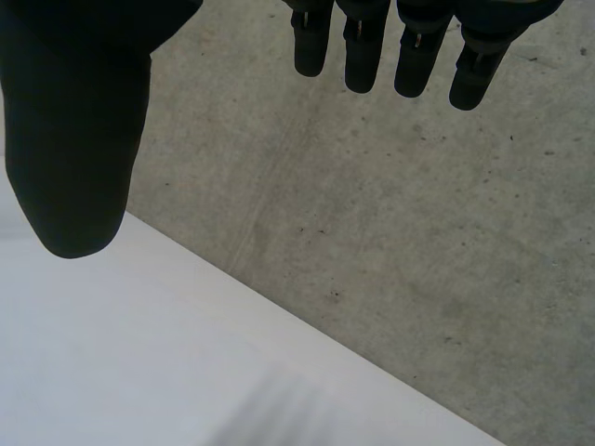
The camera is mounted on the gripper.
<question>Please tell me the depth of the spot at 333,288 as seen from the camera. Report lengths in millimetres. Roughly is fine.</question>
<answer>677 mm</answer>
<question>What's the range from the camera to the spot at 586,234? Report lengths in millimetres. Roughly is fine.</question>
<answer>548 mm</answer>
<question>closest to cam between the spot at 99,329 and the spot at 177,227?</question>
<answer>the spot at 99,329</answer>
